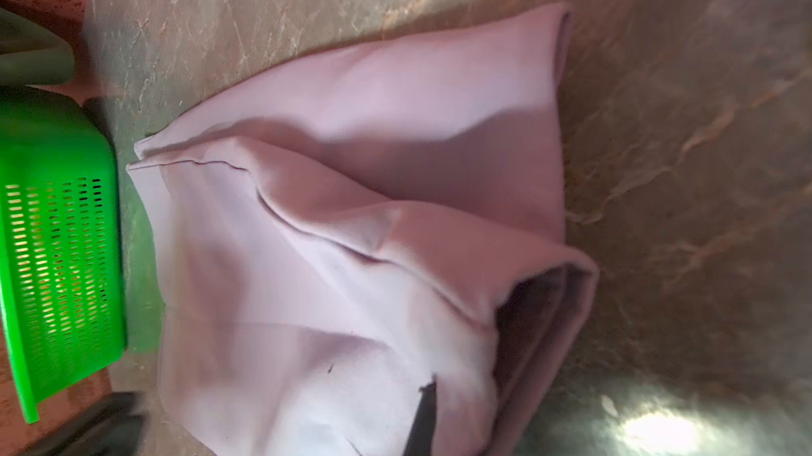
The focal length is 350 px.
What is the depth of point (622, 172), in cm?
9.6
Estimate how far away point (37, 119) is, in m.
0.362
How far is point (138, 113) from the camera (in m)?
0.338
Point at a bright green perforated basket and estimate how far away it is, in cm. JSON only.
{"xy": [45, 155], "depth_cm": 34.9}
